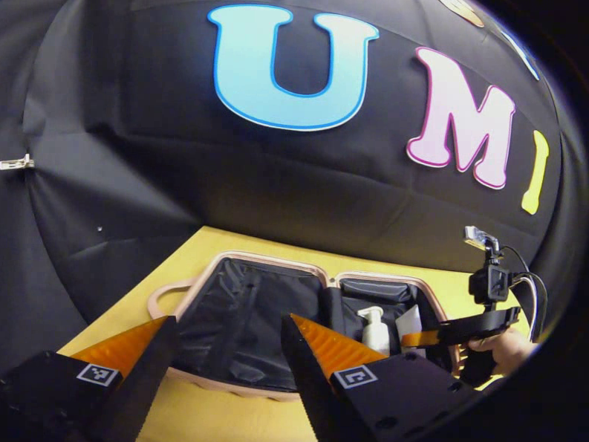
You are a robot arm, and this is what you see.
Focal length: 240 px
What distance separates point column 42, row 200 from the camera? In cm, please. 32.5 centimeters.
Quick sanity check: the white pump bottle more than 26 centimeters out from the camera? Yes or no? Yes.
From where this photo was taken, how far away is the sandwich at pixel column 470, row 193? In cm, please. I don't see any sandwich in this image.
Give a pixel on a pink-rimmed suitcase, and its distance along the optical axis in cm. column 270, row 259, 48.8 centimeters
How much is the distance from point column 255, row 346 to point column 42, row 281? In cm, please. 53.8 centimeters.
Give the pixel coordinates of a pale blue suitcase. I don't see the pale blue suitcase anywhere in the frame.
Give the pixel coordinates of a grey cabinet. I can't see the grey cabinet here.
